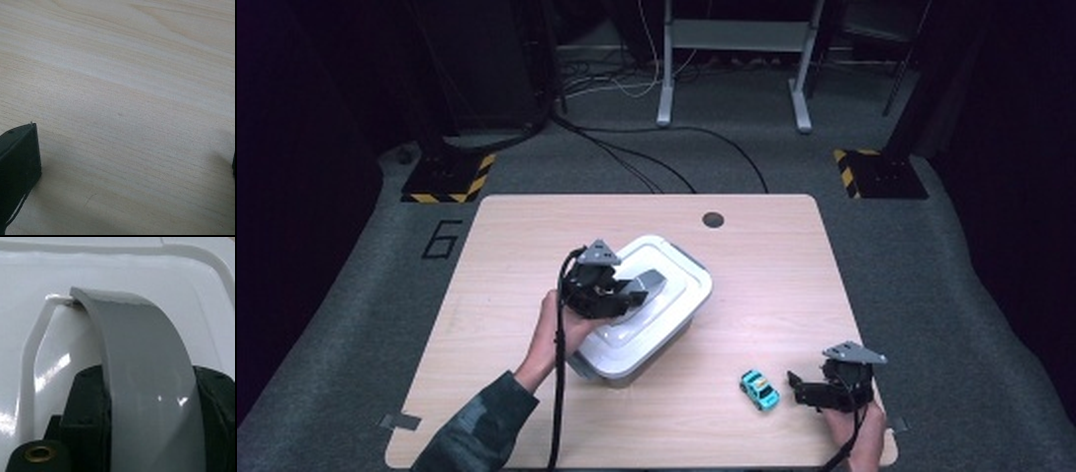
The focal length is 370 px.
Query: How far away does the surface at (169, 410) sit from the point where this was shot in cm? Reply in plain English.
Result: The range from the camera to the surface at (169, 410) is 9.1 cm.
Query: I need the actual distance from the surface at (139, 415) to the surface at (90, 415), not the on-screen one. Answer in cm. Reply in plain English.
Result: The surface at (139, 415) and the surface at (90, 415) sit about 1.5 cm from each other.
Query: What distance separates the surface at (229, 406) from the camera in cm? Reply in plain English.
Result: Seen from the camera, the surface at (229, 406) lies at a depth of 8.3 cm.
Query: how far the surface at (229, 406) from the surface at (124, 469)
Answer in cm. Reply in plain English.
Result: A straight line from the surface at (229, 406) to the surface at (124, 469) would be 2.8 cm long.
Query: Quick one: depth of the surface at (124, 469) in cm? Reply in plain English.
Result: The camera sees the surface at (124, 469) at a depth of 8.4 cm.
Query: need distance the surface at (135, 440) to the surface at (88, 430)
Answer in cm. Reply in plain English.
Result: The vector from the surface at (135, 440) to the surface at (88, 430) has a length of 1.6 cm.
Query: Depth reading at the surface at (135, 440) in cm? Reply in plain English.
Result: The range from the camera to the surface at (135, 440) is 8.7 cm.
